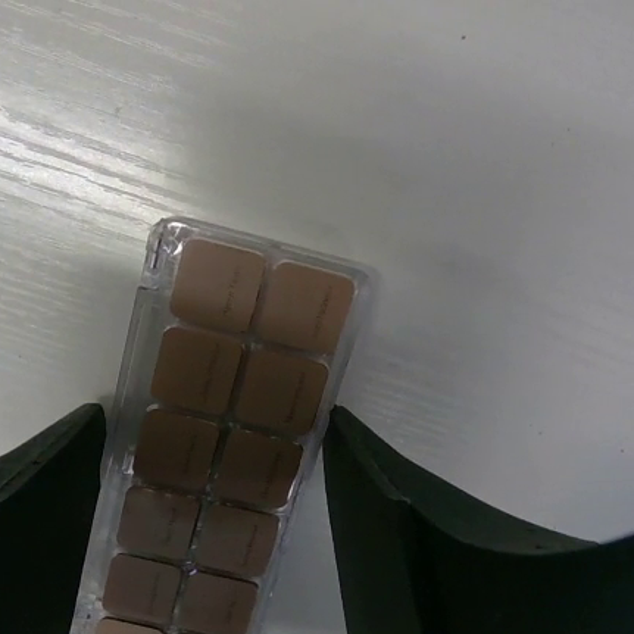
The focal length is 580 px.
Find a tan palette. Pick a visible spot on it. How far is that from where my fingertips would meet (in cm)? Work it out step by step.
Where the fingertips would meet: pixel (212, 418), depth ≈ 14.9 cm
Tan palette: pixel (230, 467), depth ≈ 13.8 cm
Ahead = object depth - fingertip depth = 13.8 - 14.9 = -1.1 cm
Right of the fingertips ≈ 0.5 cm
Down from the fingertips ≈ 1.0 cm
Straight-line distance = sqrt(ahead^2 + right^2 + down^2) = sqrt((-1.1)^2 + 0.5^2 + 1.0^2) = 1.6 cm
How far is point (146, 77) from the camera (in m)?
0.127
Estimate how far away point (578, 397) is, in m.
0.148
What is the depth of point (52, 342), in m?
0.143
